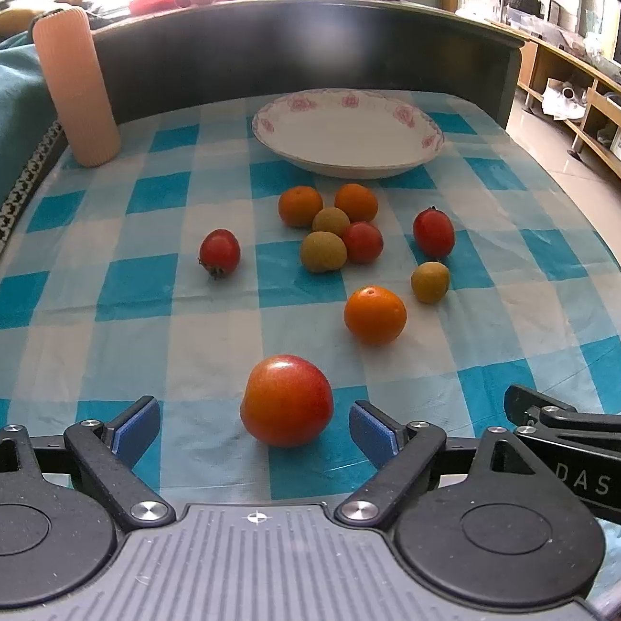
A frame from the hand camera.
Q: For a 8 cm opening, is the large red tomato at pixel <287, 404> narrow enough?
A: yes
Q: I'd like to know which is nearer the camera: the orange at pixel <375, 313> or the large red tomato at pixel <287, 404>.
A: the large red tomato
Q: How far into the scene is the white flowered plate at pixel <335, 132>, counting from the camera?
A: 0.325 m
